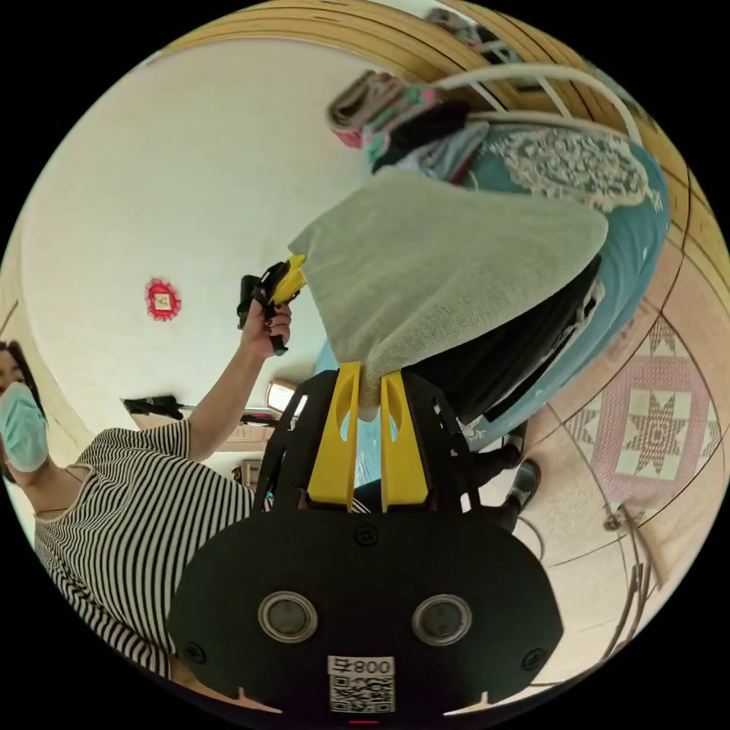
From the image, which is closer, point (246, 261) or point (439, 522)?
point (439, 522)

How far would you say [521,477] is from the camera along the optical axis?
0.904 meters

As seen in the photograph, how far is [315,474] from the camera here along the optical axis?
0.065 metres

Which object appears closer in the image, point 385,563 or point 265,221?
point 385,563

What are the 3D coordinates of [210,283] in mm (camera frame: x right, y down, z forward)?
(-924, -528, 1027)

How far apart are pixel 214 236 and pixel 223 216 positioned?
0.123 meters

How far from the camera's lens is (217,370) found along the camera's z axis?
152.9 cm

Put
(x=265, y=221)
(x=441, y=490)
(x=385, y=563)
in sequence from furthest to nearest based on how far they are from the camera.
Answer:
(x=265, y=221) → (x=441, y=490) → (x=385, y=563)

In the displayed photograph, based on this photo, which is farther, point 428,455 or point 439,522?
point 428,455

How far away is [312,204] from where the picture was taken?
36.68 inches

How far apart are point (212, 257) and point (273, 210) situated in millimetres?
429

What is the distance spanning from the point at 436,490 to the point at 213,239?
1368 mm

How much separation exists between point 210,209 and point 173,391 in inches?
61.57

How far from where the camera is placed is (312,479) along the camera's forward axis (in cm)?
6.3

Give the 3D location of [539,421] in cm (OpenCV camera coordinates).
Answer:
(100.7, 28.8, 96.0)

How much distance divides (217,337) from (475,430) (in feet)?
5.423

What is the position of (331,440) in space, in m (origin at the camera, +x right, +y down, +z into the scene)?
(-0.012, 0.026, 0.076)

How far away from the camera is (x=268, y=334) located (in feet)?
1.386

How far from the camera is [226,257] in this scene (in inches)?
37.97

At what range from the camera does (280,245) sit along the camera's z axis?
1048mm

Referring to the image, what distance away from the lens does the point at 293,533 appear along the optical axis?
44 mm

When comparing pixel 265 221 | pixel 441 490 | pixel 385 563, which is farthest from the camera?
pixel 265 221

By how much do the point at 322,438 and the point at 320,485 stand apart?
1.9 centimetres
